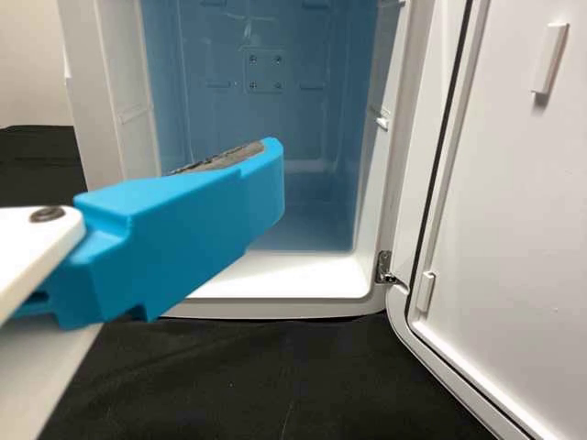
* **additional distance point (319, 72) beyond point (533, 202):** 26 cm
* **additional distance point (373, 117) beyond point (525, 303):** 11 cm
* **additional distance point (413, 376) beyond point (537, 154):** 11 cm
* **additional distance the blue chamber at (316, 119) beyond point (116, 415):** 22 cm
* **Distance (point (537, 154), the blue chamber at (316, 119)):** 32 cm
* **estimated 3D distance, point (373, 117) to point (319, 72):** 16 cm
